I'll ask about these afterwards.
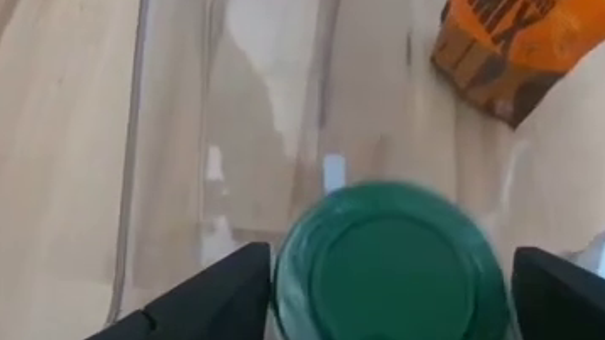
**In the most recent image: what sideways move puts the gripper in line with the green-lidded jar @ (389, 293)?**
left 0.4 cm

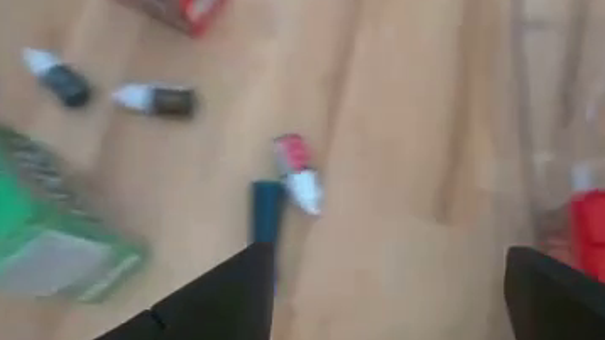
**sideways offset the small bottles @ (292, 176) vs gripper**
left 4.4 cm

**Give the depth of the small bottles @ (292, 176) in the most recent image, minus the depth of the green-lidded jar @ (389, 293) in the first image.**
22.0 cm

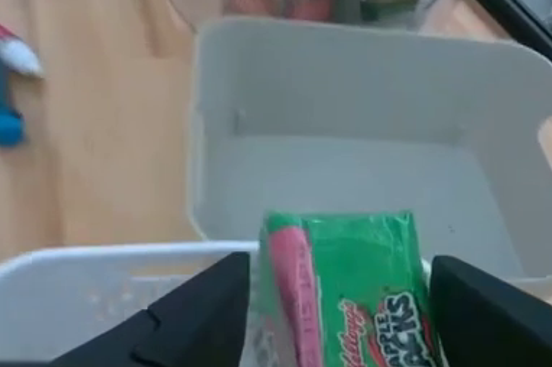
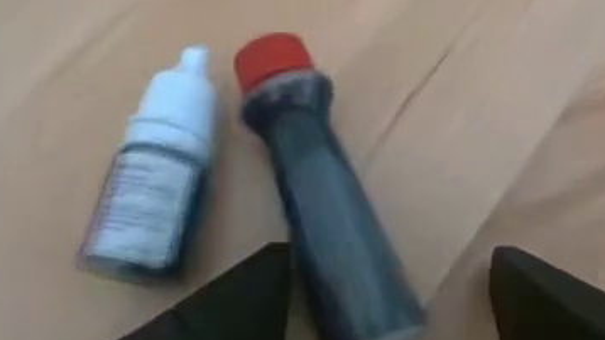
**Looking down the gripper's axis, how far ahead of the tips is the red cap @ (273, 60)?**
1.2 cm

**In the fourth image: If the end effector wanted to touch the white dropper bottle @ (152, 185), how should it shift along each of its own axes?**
left 4.5 cm / up 2.0 cm / back 0.7 cm

